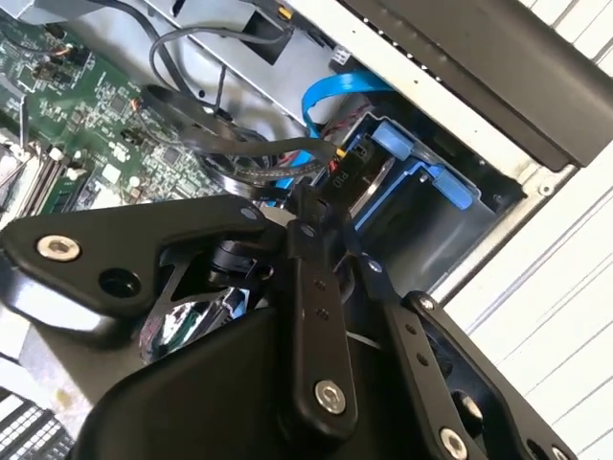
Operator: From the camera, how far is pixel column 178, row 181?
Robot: 31.2cm
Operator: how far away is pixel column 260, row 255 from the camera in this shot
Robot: 10.8cm
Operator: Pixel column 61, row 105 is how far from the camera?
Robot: 31.2cm
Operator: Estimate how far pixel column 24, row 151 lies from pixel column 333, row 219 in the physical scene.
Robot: 31.4cm
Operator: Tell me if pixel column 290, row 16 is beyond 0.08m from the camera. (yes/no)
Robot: yes
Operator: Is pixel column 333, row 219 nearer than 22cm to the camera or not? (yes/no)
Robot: yes
